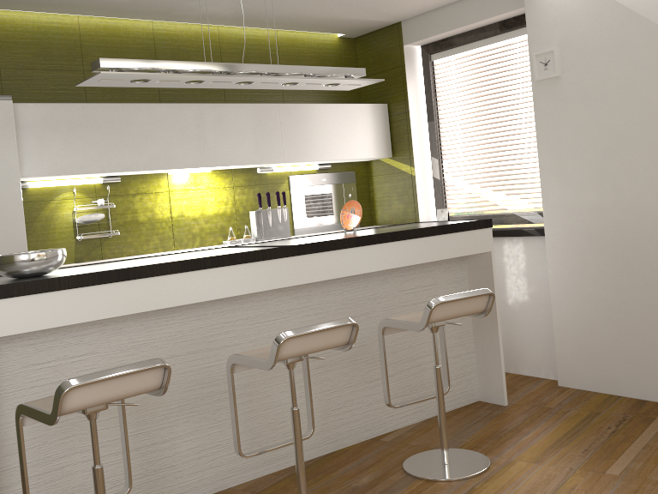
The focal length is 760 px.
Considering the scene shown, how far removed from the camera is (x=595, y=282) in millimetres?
4666

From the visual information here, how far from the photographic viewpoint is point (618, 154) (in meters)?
4.44

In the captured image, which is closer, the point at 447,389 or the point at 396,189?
the point at 447,389

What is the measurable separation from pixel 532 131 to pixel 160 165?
8.33 ft

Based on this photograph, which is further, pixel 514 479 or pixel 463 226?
pixel 463 226

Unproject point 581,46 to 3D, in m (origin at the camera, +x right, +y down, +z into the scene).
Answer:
(1.52, -1.20, 4.54)

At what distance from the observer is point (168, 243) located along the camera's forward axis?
527 centimetres

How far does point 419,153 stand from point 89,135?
257cm

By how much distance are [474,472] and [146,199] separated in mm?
2846

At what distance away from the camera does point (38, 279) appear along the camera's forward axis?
307cm

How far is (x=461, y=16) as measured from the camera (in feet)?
17.7

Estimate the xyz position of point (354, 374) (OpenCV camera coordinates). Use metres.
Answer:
(0.14, 0.70, 4.19)

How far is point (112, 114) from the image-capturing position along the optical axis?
15.4 ft

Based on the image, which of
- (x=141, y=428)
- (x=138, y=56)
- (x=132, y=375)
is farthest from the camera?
(x=138, y=56)

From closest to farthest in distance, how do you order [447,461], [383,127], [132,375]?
[132,375] → [447,461] → [383,127]

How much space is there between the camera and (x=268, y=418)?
3.85 metres

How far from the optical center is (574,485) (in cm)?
336

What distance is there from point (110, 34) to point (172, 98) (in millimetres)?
588

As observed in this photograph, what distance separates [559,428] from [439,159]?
2.48 metres

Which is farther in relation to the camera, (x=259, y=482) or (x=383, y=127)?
(x=383, y=127)

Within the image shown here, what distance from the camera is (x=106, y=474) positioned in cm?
335

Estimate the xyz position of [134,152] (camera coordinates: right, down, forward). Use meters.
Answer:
(-1.23, -0.60, 4.77)

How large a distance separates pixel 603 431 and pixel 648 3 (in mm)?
2340
